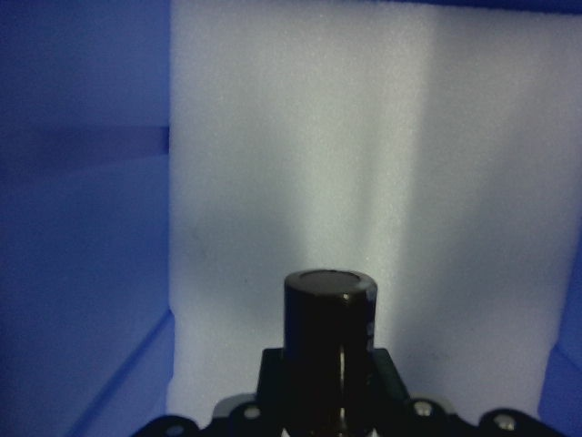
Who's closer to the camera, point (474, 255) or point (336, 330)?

point (336, 330)

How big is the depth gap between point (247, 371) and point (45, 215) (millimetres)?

105

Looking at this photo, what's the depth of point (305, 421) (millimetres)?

122

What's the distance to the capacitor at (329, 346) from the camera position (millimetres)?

120

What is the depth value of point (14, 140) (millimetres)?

104

